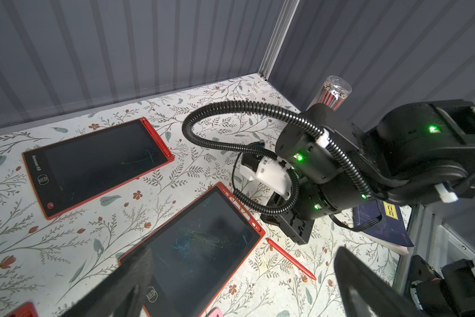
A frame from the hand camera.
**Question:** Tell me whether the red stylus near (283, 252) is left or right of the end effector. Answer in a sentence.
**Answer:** To line up with the red stylus near (283, 252), the gripper must shift right.

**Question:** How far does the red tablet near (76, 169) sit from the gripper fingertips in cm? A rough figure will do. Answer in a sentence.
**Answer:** From the end effector fingertips to the red tablet near (76, 169) it is 41 centimeters.

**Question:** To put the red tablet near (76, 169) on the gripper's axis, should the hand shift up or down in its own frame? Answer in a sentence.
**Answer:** To aim directly at the red tablet near (76, 169), the end effector must shift, in its own frame, down.

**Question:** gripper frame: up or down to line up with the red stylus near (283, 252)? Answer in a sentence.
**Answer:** In gripper coordinates, pointing straight at the red stylus near (283, 252) requires the gripper to move down.

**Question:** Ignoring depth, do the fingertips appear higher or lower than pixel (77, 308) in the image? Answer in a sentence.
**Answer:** The fingertips are higher in the image.

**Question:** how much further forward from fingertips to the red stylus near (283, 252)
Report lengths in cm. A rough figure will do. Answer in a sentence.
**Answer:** Along the tool axis, the red stylus near (283, 252) sits beyond the tool tip by 18 centimeters.

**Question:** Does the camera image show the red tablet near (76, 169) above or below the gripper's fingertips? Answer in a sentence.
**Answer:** The red tablet near (76, 169) appears above the gripper's fingertips in the camera image.

